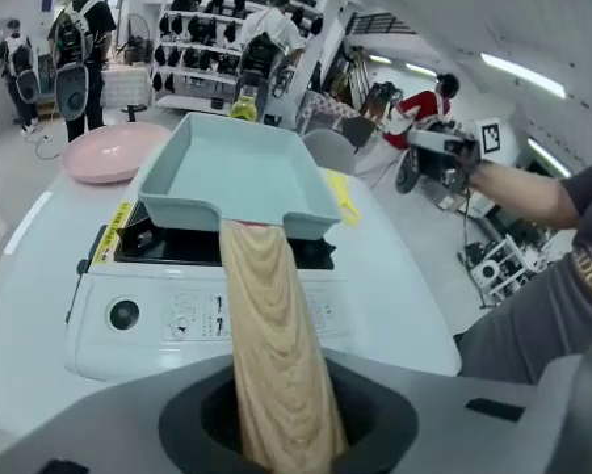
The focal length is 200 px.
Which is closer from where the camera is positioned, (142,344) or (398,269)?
(142,344)

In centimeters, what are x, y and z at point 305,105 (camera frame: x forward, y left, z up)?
(294.1, -16.8, 212.8)

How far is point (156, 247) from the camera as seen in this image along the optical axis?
0.163 meters

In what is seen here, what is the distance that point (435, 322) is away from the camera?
1.158 feet

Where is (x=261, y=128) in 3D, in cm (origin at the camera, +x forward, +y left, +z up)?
(30.8, 5.4, 18.2)

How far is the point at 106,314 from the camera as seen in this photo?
109 mm

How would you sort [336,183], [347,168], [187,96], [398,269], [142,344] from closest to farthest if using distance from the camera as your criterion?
[142,344] → [398,269] → [336,183] → [347,168] → [187,96]

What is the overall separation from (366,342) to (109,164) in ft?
1.870

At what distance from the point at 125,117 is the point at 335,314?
3.395 m

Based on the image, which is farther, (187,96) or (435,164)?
(187,96)

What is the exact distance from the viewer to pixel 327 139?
102.6 cm

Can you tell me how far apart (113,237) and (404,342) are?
440 mm

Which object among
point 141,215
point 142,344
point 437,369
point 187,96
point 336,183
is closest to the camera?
point 142,344

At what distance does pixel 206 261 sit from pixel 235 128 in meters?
0.238

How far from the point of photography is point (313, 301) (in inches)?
7.47

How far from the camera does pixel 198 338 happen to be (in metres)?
0.128

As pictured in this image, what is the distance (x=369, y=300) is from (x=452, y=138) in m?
0.348

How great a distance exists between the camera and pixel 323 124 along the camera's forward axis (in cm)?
325.1

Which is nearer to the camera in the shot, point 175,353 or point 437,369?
point 175,353

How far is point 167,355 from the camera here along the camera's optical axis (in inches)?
4.38

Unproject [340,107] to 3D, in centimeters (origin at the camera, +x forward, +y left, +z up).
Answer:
(289.1, -72.5, 208.4)

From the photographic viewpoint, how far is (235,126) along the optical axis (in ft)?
0.973

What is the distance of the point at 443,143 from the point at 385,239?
246 mm
